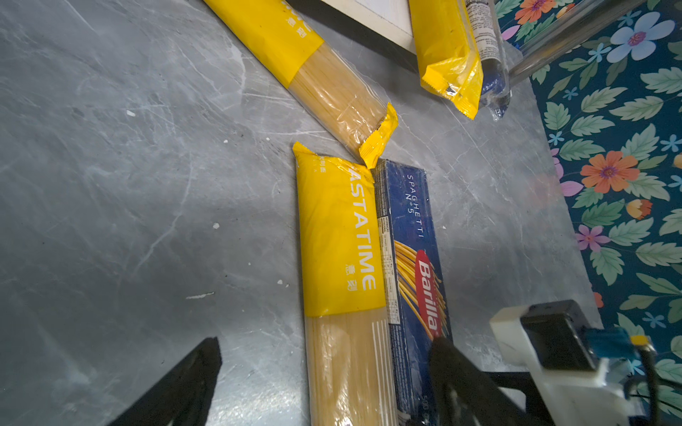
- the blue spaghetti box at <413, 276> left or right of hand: right
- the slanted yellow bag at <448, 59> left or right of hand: right
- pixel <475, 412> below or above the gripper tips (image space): below
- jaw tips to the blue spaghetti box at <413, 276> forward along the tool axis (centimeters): 12
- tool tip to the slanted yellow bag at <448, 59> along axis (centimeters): 22
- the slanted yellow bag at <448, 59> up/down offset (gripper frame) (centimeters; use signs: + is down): -11
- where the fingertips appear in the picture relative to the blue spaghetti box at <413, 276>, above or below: below
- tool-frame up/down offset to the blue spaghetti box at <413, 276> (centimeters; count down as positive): 7
